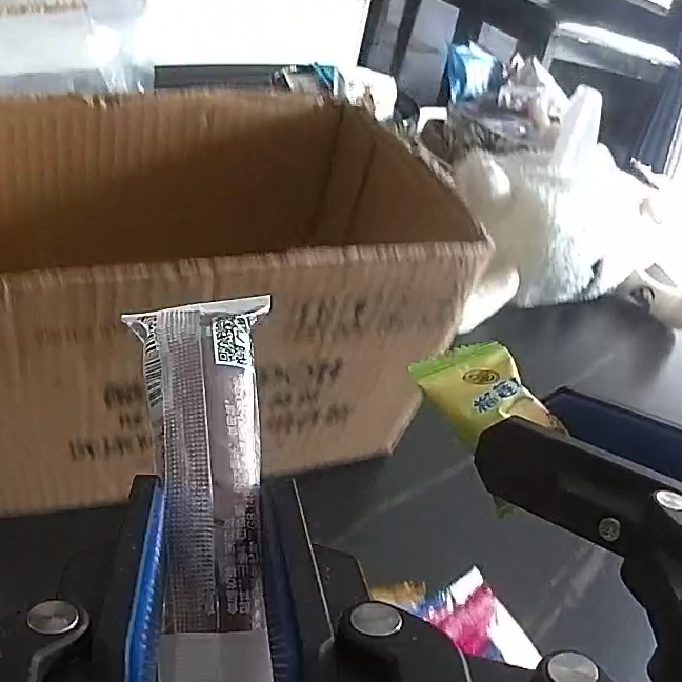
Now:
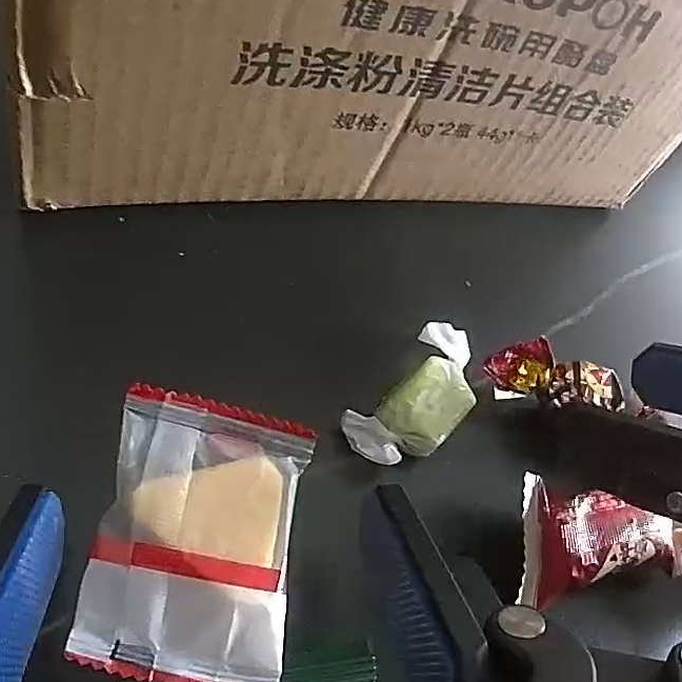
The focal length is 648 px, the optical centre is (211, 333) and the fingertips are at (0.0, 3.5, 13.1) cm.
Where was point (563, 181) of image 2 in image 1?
[324, 455]
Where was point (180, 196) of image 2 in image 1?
[60, 508]
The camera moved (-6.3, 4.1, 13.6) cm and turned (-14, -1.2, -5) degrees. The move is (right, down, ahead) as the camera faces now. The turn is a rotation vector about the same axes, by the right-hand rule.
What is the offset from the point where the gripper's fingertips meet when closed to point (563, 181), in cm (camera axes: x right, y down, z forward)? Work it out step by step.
Match in image 1: (324, 455)
Lens distortion: too large to triangulate
Estimated depth ~ 20.3 cm
Right of the camera ~ 12.6 cm
Down from the camera ~ -5.4 cm
Offset = (right, down, depth) - fingertips = (12.6, -5.4, 20.3) - (0.0, 3.5, 13.1) = (12.6, -8.9, 7.2) cm
Between the fingers? no
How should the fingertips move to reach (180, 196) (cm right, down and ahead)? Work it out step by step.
Match in image 1: (60, 508)
Lens distortion: too large to triangulate
Estimated depth ~ 18.0 cm
Right of the camera = (x - centre x) * depth / focal length = (180 - 211) * 18.0 / 648 = -0.9 cm
Down from the camera = (y - centre y) * depth / focal length = (196 - 333) * 18.0 / 648 = -3.8 cm
Offset = (right, down, depth) - fingertips = (-0.9, -3.8, 18.0) - (0.0, 3.5, 13.1) = (-0.9, -7.3, 4.9) cm
Between the fingers? no
